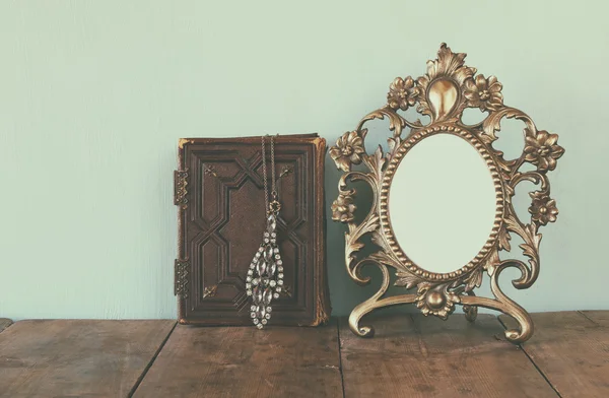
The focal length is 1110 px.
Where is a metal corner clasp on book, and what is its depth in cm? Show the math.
Pixel: (181, 188)
Opposite edges: (180, 170), (182, 208)
Size in pixels = √((182 - 180)² + (208 - 170)²) = 38 px
True size ≈ 3.2 cm
Distance from the camera = focal length · true size / size in pixels = 1110 · 3.2 / 38 = 93.5 cm
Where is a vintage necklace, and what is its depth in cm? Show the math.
Pixel: (266, 253)
Opposite edges: (260, 328), (272, 137)
Size in pixels = √((272 - 260)² + (328 - 137)²) = 191 px
True size ≈ 15.6 cm
Distance from the camera = focal length · true size / size in pixels = 1110 · 15.6 / 191 = 90.7 cm
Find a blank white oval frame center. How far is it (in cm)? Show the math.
Pixel: (442, 203)
Opposite edges: (440, 272), (445, 134)
Size in pixels = √((445 - 440)² + (272 - 134)²) = 138 px
True size ≈ 11.2 cm
Distance from the camera = focal length · true size / size in pixels = 1110 · 11.2 / 138 = 90.1 cm
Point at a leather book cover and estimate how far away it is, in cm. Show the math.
Pixel: (243, 225)
Opposite edges: (249, 138), (249, 323)
Size in pixels = 323 - 138 = 185 px
True size ≈ 15.4 cm
Distance from the camera = focal length · true size / size in pixels = 1110 · 15.4 / 185 = 92.4 cm
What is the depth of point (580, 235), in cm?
97.3
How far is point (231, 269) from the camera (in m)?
0.931
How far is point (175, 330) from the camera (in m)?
0.926
